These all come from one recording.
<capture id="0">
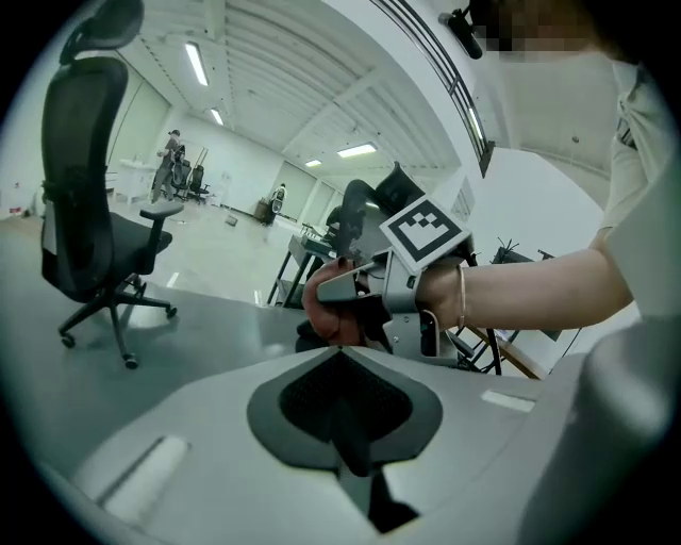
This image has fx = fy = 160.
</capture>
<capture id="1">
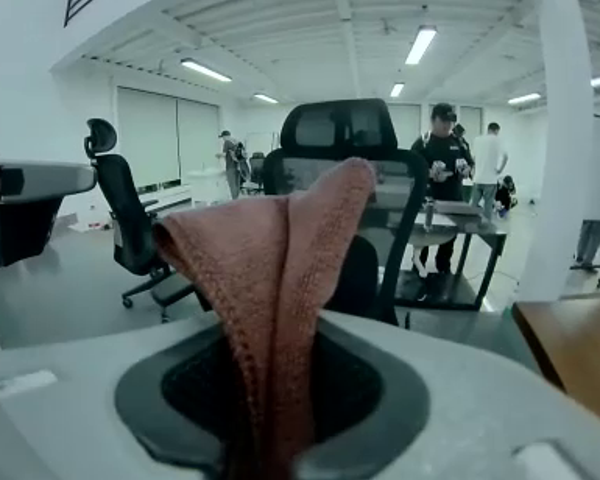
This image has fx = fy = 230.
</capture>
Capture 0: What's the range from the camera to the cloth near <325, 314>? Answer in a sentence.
From where the picture was taken, the cloth near <325, 314> is about 21 centimeters away.
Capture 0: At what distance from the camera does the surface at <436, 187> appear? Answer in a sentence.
The range from the camera to the surface at <436, 187> is 185 centimeters.
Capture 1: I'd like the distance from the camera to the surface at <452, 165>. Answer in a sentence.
The range from the camera to the surface at <452, 165> is 173 centimeters.
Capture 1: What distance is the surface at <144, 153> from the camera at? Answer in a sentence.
The surface at <144, 153> lies at roughly 381 centimeters from the camera.
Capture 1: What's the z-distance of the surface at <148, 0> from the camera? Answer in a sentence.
The surface at <148, 0> is at a depth of 106 centimeters.
